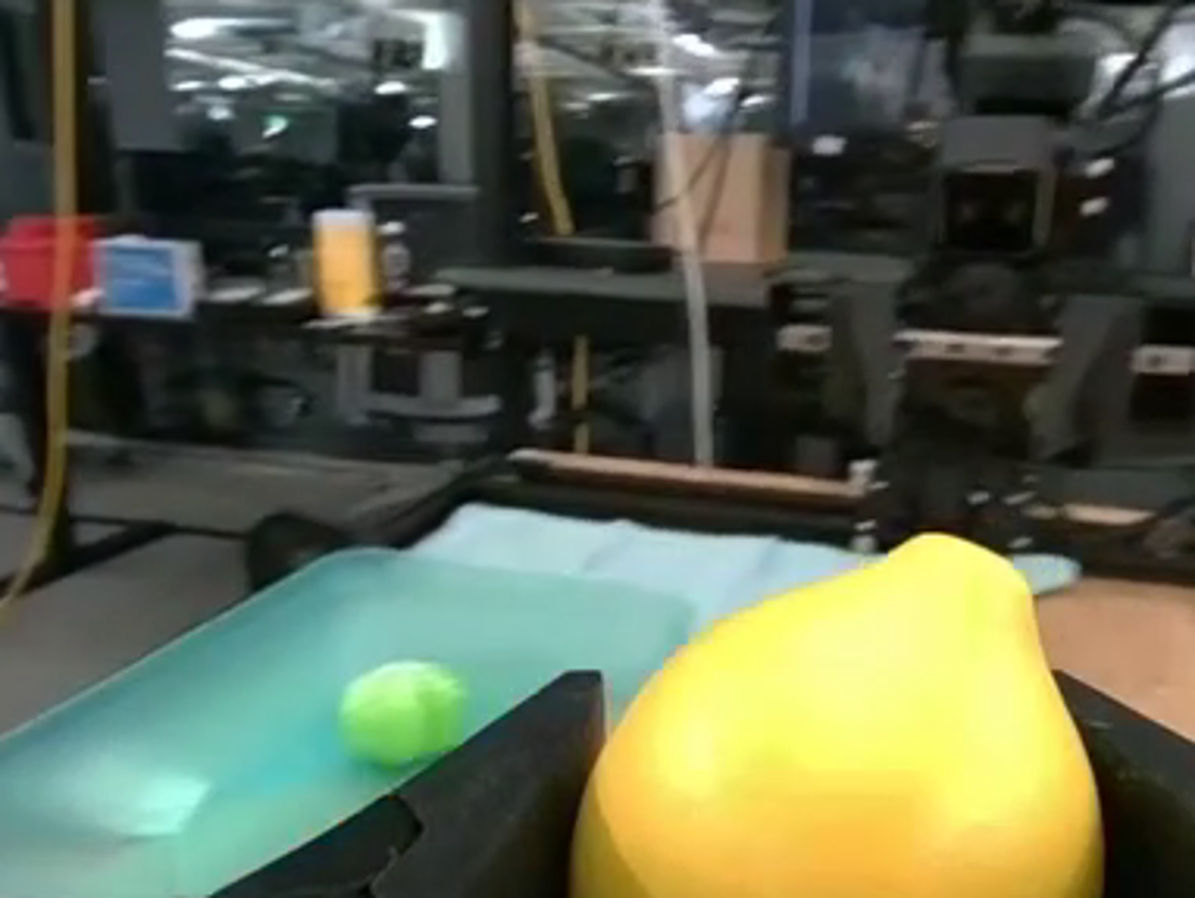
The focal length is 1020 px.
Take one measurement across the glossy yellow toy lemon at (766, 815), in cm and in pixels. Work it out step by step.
True size ≈ 4.1 cm
Opposite edges: (580, 815), (1099, 815)
Size in the image = 1099 - 580 = 519 px
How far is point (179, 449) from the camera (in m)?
3.792
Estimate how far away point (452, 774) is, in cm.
7.9
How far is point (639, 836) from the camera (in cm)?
7.4
